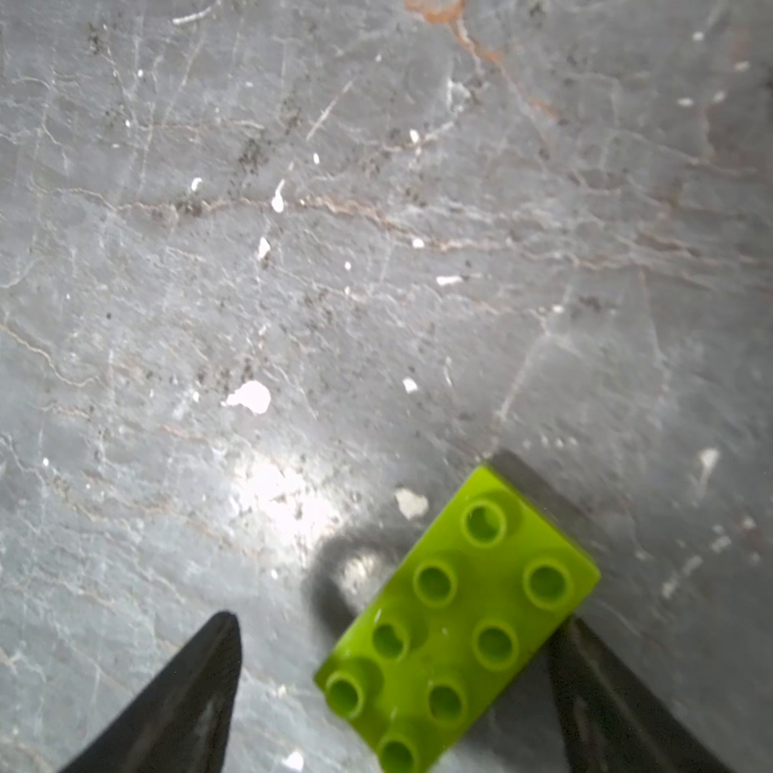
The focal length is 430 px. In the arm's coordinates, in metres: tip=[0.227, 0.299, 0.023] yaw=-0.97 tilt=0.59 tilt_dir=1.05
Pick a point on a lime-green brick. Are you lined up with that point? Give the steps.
Lime-green brick: pixel (458, 622)
Where the gripper would land: (392, 634)
Offset right in the picture ≈ 0.014 m
Offset up in the picture ≈ 0.004 m
Picture right, in the arm's axes = (cos(yaw), sin(yaw)) = (cos(-0.97), sin(-0.97)) = (0.565, -0.825)
Picture up, in the arm's axes = (-sin(yaw), cos(yaw)) = (0.825, 0.565)
Move = offset right × picture right + offset up × picture up = 0.014 × (0.565, -0.825) + 0.004 × (0.825, 0.565) = (0.011, -0.009) m
Target = tip + move = (0.227, 0.299) + (0.011, -0.009) = (0.238, 0.290) m
Length of the move = √(0.011² + (-0.009)²) = 0.014 m
Lined up (within 0.02 m)? 0.014 < 0.02, so yes
